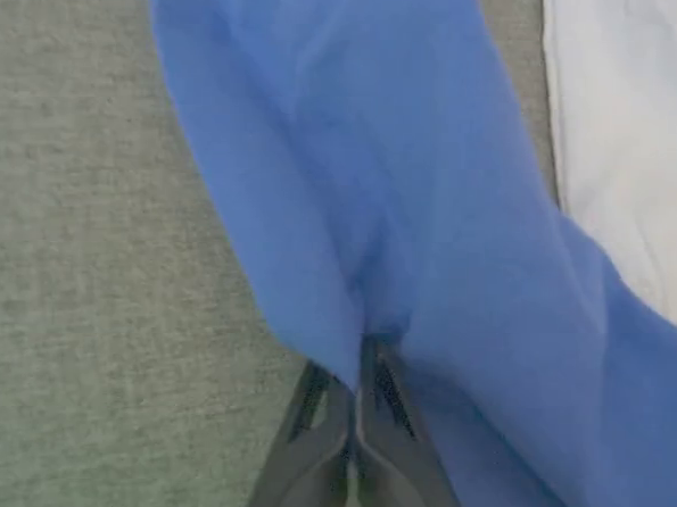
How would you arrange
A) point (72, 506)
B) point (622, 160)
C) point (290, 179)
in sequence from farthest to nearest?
point (622, 160)
point (290, 179)
point (72, 506)

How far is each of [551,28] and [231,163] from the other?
0.338ft

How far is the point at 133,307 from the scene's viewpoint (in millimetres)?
103

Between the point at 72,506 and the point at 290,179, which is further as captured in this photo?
the point at 290,179

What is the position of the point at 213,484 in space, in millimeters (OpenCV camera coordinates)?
(-21, 39, 95)

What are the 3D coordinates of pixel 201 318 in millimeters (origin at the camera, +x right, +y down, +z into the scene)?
(-25, 12, 104)

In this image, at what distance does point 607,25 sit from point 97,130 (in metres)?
0.134

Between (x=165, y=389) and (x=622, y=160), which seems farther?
(x=622, y=160)

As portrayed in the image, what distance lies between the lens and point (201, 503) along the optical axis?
9.4 centimetres

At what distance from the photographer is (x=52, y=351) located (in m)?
0.097

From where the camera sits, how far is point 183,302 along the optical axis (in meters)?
0.105

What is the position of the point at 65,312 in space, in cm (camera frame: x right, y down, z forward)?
(-4.7, 1.0, 10.0)

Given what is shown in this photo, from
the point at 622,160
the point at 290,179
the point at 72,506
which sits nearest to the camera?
the point at 72,506

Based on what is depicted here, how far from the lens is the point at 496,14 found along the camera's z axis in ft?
0.529

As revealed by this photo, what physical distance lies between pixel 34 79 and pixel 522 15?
12.9cm

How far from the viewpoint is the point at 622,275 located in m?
0.126

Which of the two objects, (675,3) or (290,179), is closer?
(290,179)

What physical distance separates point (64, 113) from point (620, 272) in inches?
4.91

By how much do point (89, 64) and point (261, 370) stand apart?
7.4 centimetres

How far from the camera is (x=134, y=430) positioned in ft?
0.312

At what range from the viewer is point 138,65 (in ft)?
0.408

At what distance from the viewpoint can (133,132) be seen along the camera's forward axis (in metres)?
0.117

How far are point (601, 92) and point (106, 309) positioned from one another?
0.131 m
